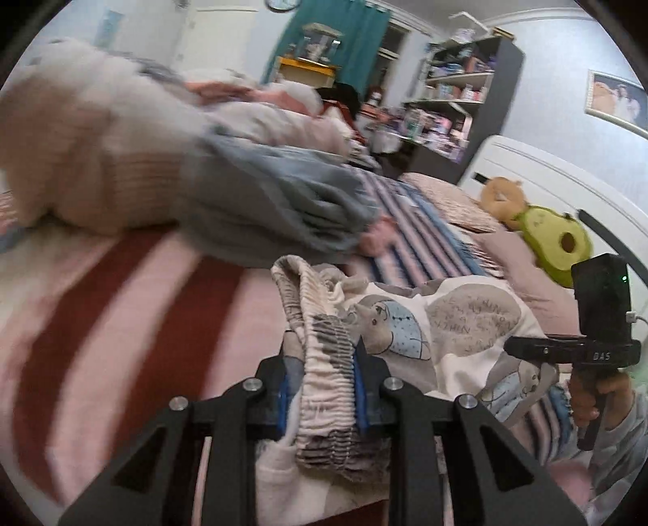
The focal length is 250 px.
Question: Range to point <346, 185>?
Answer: Looks like 35.0 centimetres.

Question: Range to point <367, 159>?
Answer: Looks like 191.8 centimetres.

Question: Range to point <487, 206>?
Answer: Looks like 107.3 centimetres.

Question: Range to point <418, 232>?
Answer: Looks like 70.9 centimetres.

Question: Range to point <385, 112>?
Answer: Looks like 240.5 centimetres.

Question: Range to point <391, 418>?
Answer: Looks like 6.6 centimetres.

